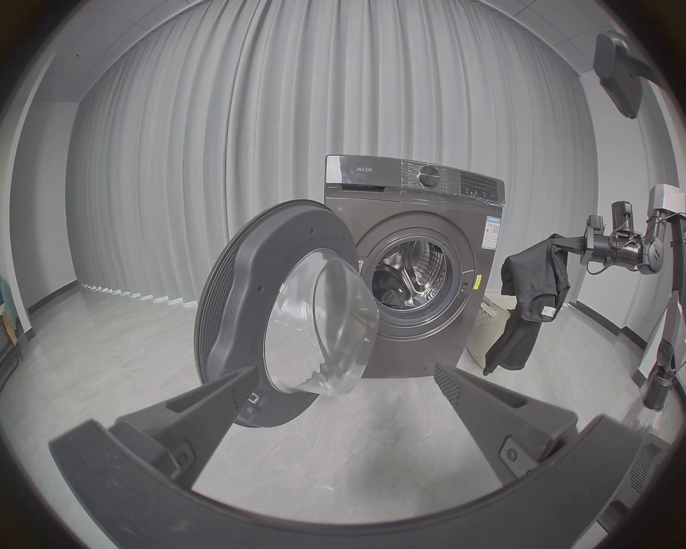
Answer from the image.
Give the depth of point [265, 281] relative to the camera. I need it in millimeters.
224 millimeters
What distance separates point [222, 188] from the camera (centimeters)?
93 centimeters
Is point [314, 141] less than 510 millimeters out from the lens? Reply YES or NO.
NO
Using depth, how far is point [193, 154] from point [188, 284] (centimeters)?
91 centimeters
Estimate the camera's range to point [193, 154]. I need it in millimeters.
836 millimeters
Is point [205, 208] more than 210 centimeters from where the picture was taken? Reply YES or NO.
NO
